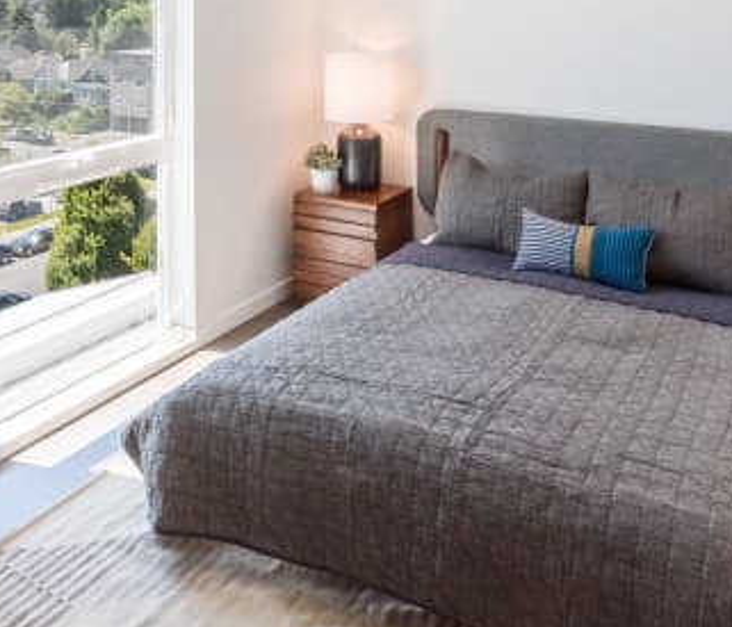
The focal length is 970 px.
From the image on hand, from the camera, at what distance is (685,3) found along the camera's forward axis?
3.99m

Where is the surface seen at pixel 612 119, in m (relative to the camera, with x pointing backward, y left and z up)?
(-4.20, -1.02, 0.81)

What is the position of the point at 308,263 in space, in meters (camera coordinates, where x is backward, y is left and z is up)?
(-4.63, 0.28, 0.24)

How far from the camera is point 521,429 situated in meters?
2.34

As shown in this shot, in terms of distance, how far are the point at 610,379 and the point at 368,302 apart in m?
0.87

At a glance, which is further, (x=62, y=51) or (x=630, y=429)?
(x=62, y=51)

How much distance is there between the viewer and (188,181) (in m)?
4.02

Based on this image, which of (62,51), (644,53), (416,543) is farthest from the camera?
(644,53)

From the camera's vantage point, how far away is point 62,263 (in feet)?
12.0

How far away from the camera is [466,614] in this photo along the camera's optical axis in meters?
2.24

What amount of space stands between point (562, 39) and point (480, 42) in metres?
0.37

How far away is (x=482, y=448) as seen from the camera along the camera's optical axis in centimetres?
227

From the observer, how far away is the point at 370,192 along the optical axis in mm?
4679

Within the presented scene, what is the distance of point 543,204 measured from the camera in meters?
3.89

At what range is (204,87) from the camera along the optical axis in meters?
3.99

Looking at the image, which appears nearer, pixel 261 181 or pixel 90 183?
pixel 90 183

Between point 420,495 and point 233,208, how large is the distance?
2350mm

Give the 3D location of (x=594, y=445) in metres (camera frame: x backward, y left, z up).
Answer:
(-2.29, -0.51, -0.30)

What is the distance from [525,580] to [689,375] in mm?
907

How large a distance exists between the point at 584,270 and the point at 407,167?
4.56ft

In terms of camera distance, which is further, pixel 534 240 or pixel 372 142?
pixel 372 142

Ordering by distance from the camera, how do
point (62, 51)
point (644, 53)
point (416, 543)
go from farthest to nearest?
1. point (644, 53)
2. point (62, 51)
3. point (416, 543)

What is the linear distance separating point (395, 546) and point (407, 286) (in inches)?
51.1
